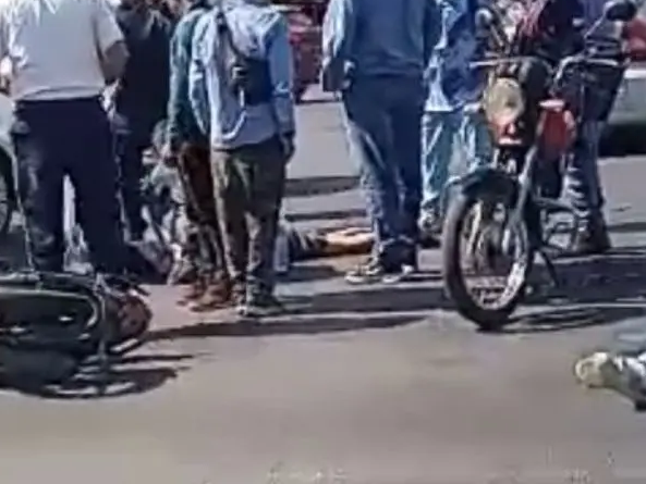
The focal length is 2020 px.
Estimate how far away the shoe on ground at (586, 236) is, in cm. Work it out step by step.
Edges: (570, 241), (610, 241)
Actual size: about 22.2 cm
Size in pixels = 610 - 570 = 40 px
Distance = focal length * actual size / size in pixels = 2020 * 22.2 / 40 = 1121.1 cm
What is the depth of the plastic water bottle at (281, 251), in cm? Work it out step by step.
Edges: (282, 221), (282, 275)
Actual size: about 29.7 cm
Size in pixels = 275 - 221 = 54 px
Distance = focal length * actual size / size in pixels = 2020 * 29.7 / 54 = 1111.0 cm
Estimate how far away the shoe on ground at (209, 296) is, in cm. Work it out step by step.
Edges: (187, 305), (232, 292)
Actual size: about 23.3 cm
Size in pixels = sqrt((232 - 187)^2 + (305 - 292)^2) = 47 px
Distance = focal length * actual size / size in pixels = 2020 * 23.3 / 47 = 1001.4 cm
